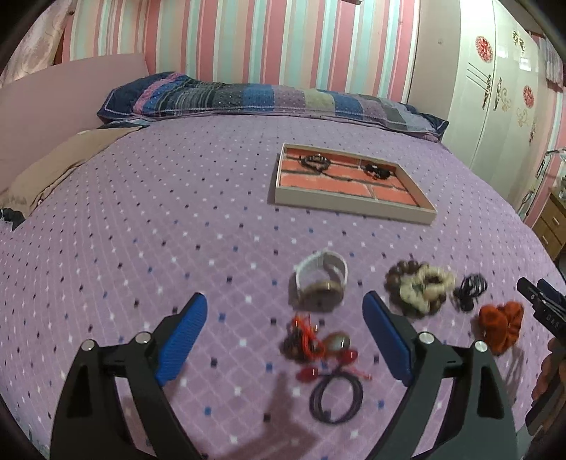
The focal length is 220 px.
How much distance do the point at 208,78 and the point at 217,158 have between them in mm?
1398

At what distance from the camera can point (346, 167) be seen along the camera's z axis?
53.1 cm

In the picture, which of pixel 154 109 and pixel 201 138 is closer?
pixel 201 138

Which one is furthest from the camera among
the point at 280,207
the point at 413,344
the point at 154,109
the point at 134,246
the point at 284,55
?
the point at 284,55

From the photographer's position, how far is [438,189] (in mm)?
519

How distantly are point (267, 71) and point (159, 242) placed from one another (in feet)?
5.434

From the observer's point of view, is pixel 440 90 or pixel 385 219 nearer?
pixel 385 219

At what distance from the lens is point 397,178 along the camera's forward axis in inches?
20.80

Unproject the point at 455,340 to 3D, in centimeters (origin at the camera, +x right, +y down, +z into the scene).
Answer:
(21.8, 13.7, 18.5)

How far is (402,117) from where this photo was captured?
109.3cm

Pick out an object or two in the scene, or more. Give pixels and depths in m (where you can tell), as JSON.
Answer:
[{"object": "black hair tie", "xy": [470, 288]}, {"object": "patchwork pillow", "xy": [269, 101], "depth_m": 0.974}, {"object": "tray", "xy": [353, 207], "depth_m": 0.369}, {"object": "red-corded bead charm", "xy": [311, 341], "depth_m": 0.177}, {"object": "white-strap watch", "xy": [319, 283], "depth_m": 0.210}]

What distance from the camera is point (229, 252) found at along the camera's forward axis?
0.914ft

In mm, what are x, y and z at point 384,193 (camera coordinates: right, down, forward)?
(230, -88, 453)

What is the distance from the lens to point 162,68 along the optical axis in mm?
1228

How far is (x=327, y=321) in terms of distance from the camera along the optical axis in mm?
215

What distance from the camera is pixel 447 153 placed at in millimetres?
953

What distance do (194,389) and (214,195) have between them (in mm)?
323

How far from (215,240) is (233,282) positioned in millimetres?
78
